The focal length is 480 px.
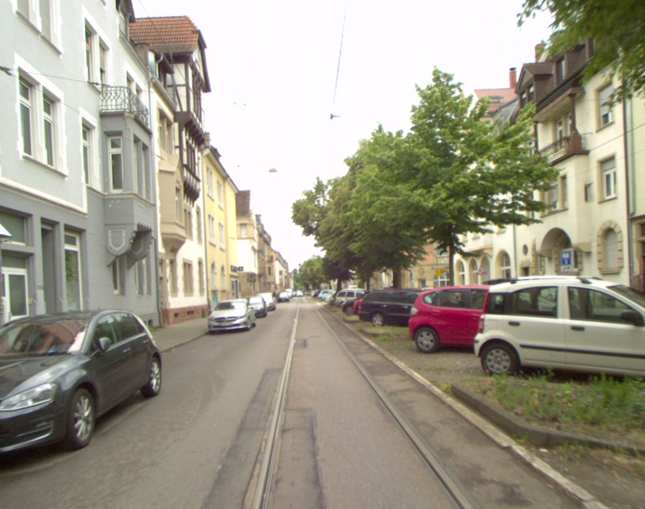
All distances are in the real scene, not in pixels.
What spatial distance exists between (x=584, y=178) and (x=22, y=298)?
26162mm

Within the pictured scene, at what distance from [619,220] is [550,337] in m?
20.5

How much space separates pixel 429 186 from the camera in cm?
1356

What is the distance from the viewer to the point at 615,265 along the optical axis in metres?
24.6

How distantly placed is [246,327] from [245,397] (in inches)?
512

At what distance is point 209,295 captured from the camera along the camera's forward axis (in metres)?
33.7

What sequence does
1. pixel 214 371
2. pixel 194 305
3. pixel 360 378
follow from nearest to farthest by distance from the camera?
pixel 360 378 < pixel 214 371 < pixel 194 305

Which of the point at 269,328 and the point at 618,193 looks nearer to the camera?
the point at 269,328

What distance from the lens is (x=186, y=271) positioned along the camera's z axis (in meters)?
28.3

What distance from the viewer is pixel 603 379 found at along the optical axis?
6.49 m

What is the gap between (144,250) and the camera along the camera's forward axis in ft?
60.7

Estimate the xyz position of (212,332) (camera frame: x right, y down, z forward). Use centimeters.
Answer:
(-481, 342, 2044)

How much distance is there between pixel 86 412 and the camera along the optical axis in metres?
5.15

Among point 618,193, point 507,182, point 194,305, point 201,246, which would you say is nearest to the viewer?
point 507,182

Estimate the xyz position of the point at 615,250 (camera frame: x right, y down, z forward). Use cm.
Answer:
(1435, -7, 2474)

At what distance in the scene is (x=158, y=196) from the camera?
903 inches

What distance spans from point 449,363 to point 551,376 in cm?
325

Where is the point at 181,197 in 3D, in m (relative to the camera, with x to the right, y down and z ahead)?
(-7.60, -2.95, 25.59)

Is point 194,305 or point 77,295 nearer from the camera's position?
point 77,295

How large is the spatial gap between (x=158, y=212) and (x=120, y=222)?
6444mm

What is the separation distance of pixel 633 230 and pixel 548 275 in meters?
8.23

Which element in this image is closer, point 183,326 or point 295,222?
point 183,326

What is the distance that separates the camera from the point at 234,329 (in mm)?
20103
